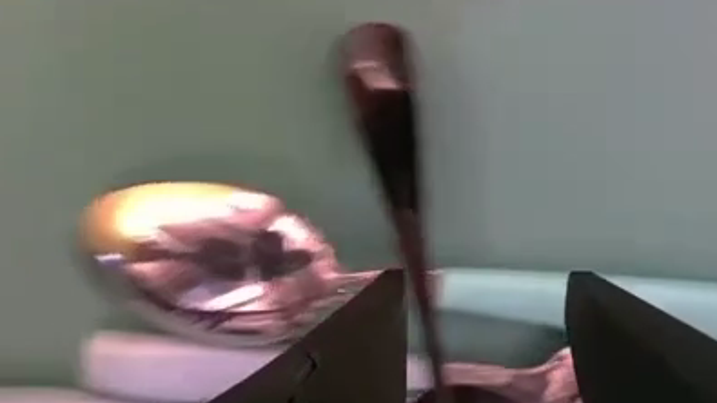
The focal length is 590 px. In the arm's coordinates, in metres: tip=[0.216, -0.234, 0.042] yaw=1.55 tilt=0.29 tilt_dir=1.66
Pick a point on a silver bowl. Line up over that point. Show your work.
Silver bowl: pixel (206, 245)
Spot straight below the gripper: (425, 212)
Gap right in the image ≈ -0.054 m
Gap up in the image ≈ -0.003 m
Image right, in the arm's axes = (cos(yaw), sin(yaw)) = (cos(1.55), sin(1.55)) = (0.021, 1.000)
Image up, in the arm's axes = (-sin(yaw), cos(yaw)) = (-1.000, 0.021)
Move = gap right × image right + gap up × image up = -0.054 × (0.021, 1.000) + (-0.003) × (-1.000, 0.021) = (0.002, -0.054) m
Goal = tip + move = (0.216, -0.234) + (0.002, -0.054) = (0.218, -0.288) m
Length of the move = √(0.002² + (-0.054)²) = 0.054 m
Lined up before the move (within 0.02 m)? 0.054 ≥ 0.02, so no
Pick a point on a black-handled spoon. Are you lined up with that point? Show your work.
Black-handled spoon: pixel (389, 133)
Spot straight below the gripper: (425, 212)
Gap right in the image ≈ -0.009 m
Gap up in the image ≈ 0.022 m
Image right, in the arm's axes = (cos(yaw), sin(yaw)) = (cos(1.55), sin(1.55)) = (0.021, 1.000)
Image up, in the arm's axes = (-sin(yaw), cos(yaw)) = (-1.000, 0.021)
Move = gap right × image right + gap up × image up = -0.009 × (0.021, 1.000) + 0.022 × (-1.000, 0.021) = (-0.022, -0.009) m
Goal = tip + move = (0.216, -0.234) + (-0.022, -0.009) = (0.194, -0.243) m
Length of the move = √((-0.022)² + (-0.009)²) = 0.024 m
Lined up (within 0.02 m)? 0.024 ≥ 0.02, so no
